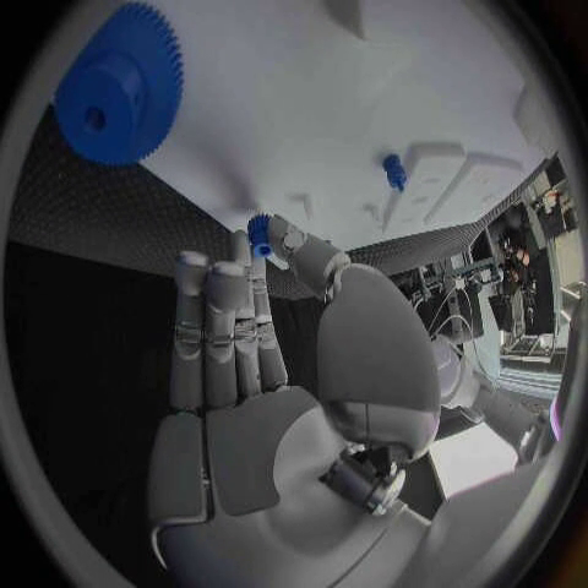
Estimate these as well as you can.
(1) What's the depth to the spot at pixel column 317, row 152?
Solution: 8.7 centimetres.
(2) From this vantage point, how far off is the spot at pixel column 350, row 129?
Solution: 7.2 centimetres.
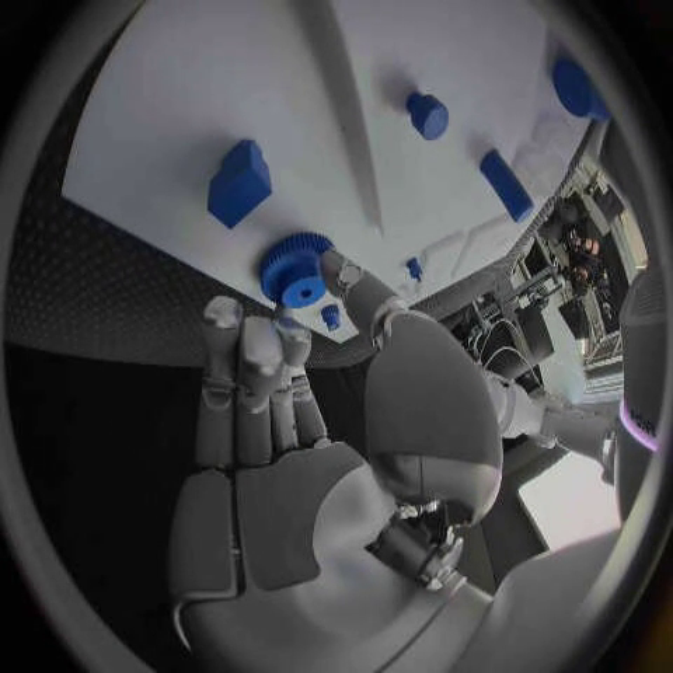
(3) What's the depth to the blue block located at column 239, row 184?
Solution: 4.9 centimetres.
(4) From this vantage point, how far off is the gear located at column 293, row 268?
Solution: 11.6 centimetres.
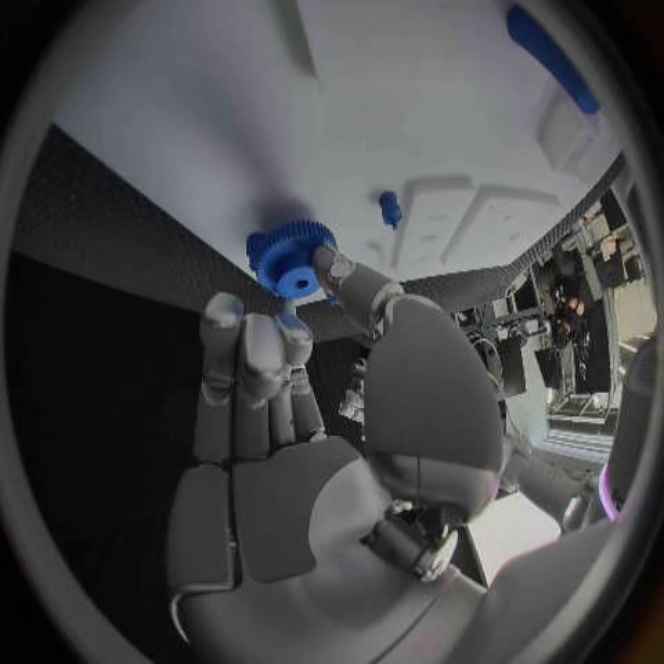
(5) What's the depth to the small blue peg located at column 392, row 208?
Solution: 11.3 centimetres.
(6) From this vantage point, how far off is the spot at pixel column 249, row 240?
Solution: 13.3 centimetres.
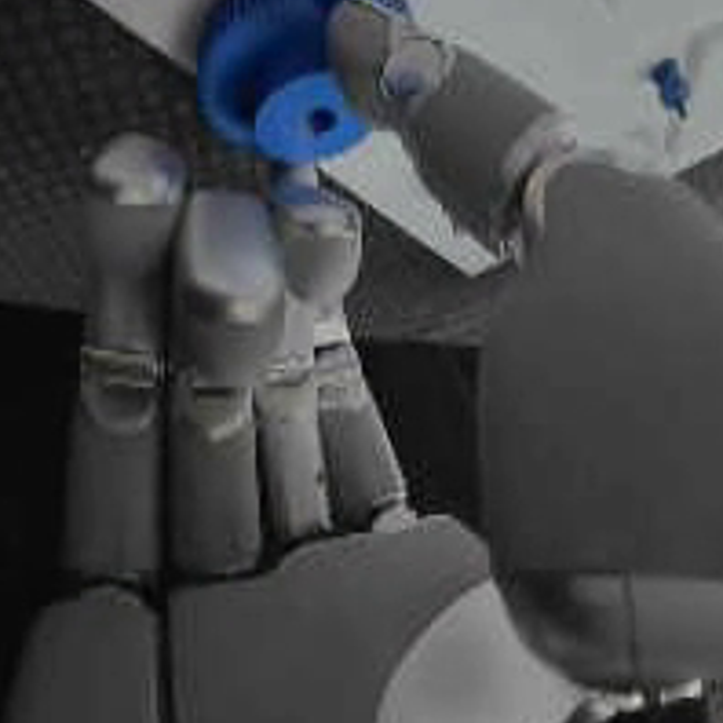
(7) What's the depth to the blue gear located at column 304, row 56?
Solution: 10.2 centimetres.
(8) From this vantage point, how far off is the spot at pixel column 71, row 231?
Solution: 18.0 centimetres.
